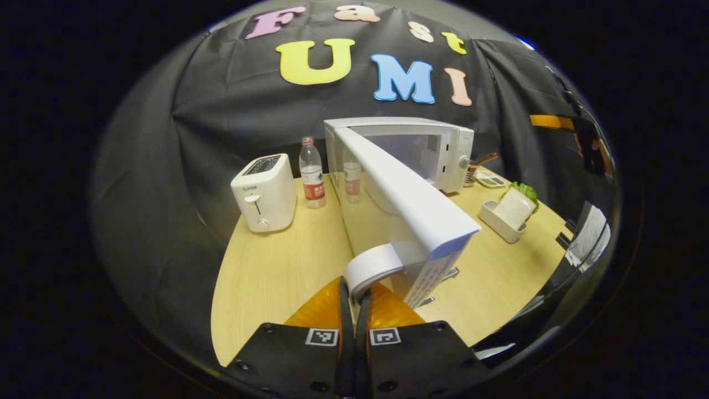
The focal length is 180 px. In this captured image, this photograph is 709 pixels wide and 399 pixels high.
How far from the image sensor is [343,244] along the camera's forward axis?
0.408 m

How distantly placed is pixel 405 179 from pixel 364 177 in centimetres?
5.4

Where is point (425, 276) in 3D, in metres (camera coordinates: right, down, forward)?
(0.045, 0.053, 0.097)

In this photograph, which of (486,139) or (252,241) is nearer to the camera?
(252,241)

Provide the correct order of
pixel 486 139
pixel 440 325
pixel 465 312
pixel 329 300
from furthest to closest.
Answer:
pixel 486 139
pixel 465 312
pixel 329 300
pixel 440 325

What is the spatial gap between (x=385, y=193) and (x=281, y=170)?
376mm

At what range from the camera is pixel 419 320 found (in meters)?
0.074

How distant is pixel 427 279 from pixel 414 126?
0.433 m

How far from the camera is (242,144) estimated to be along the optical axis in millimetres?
562

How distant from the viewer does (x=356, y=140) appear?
0.247m

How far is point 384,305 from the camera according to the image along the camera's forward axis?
9.3 centimetres

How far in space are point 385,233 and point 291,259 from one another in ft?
0.989

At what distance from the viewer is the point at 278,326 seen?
0.204 feet

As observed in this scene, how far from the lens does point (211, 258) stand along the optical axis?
0.592m

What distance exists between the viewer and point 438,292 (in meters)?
0.269

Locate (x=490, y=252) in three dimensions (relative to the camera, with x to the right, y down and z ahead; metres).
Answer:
(0.343, 0.143, 0.333)

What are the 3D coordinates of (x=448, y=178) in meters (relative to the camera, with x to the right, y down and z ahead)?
(0.316, -0.095, 0.534)

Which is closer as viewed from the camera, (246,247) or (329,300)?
(329,300)

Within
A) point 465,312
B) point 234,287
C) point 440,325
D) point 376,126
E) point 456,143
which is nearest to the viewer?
point 440,325

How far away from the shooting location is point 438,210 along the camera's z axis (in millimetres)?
97

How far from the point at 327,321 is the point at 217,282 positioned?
373mm

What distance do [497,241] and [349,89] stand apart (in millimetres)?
811

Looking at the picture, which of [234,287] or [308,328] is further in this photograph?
[234,287]
